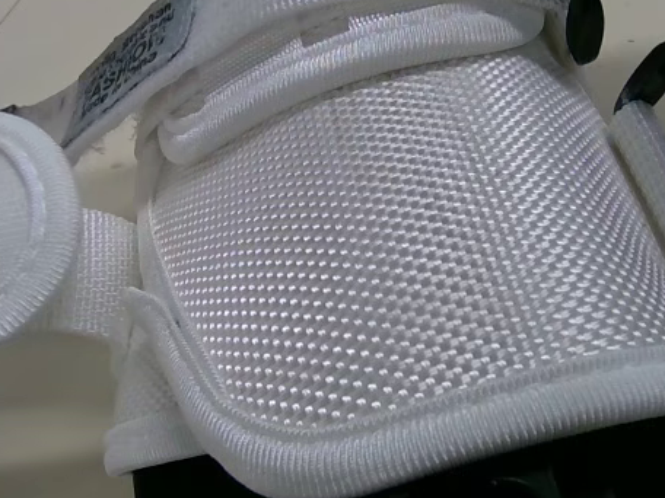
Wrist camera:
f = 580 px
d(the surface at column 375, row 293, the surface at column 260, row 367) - 1.7 centimeters
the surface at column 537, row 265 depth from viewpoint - 6.5 centimeters
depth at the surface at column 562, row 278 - 6.4 centimeters
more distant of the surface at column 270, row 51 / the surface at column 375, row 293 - the surface at column 270, row 51
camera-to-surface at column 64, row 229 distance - 9.0 centimeters
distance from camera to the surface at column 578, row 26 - 8.5 centimeters
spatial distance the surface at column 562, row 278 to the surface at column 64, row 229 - 7.2 centimeters
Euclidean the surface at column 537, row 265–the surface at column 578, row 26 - 4.3 centimeters
